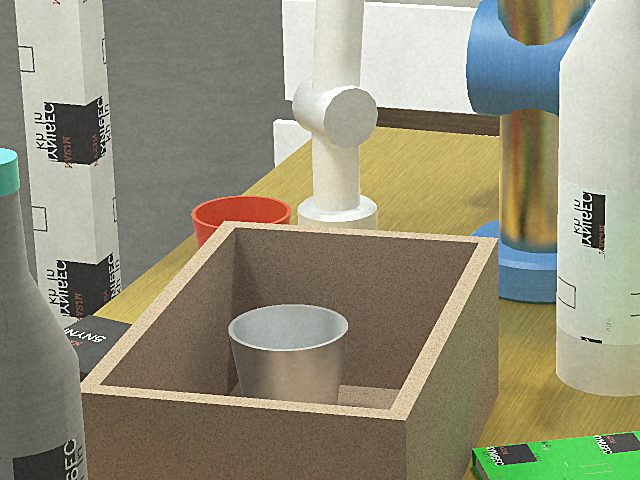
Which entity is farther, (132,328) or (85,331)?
(85,331)

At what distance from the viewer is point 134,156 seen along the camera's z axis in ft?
13.76

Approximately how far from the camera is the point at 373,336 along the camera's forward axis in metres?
1.46

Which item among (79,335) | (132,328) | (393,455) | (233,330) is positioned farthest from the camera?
(79,335)

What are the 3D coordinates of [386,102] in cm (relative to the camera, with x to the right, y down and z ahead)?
(8.0, -16.6, 245.4)

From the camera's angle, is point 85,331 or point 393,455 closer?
point 393,455

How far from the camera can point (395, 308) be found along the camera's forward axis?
144.3cm

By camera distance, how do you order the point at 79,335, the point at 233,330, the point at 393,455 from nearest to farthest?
the point at 393,455, the point at 233,330, the point at 79,335

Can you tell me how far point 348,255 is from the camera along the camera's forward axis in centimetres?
143.8

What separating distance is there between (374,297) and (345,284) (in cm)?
2.3

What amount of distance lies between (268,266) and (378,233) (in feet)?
0.28

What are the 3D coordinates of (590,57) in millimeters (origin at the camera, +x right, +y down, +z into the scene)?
(184, -124, 1381)

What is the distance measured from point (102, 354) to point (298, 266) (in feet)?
0.52

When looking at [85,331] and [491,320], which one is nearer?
[491,320]

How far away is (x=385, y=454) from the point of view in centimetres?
115.6

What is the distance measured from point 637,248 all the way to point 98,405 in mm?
422

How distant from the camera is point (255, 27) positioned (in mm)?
5165

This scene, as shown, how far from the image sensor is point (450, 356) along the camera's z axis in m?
1.27

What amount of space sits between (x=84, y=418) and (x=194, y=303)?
0.626 feet

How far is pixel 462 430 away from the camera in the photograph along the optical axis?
132.5 cm

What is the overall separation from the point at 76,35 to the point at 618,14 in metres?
1.64

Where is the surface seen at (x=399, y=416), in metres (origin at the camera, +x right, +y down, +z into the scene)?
(0.045, 0.100, 1.151)

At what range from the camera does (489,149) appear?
6.540 feet
